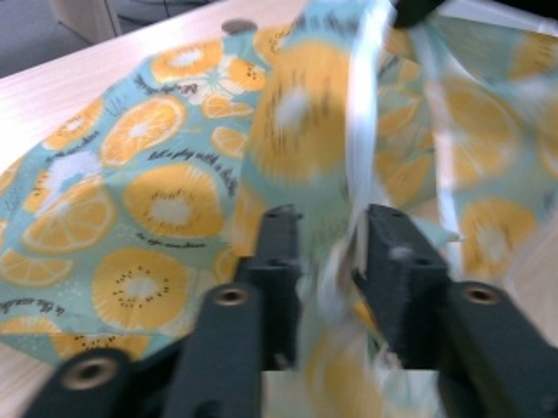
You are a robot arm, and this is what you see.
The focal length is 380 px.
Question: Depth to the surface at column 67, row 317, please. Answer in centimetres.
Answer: 21.5

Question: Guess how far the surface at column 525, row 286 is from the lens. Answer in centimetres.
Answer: 26.4

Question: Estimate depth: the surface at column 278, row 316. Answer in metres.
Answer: 0.080

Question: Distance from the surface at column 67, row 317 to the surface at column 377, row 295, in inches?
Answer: 7.6

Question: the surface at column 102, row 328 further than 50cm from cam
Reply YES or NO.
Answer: NO

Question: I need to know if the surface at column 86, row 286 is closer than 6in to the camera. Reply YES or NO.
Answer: NO

